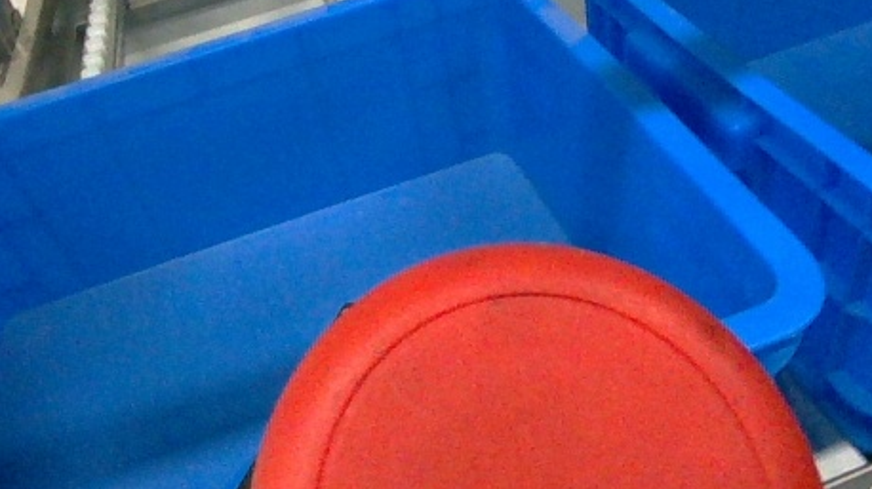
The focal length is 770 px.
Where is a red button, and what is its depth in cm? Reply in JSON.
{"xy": [537, 438], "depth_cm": 6.8}
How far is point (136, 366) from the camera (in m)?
0.491
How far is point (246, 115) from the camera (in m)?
0.497
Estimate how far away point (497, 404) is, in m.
0.070
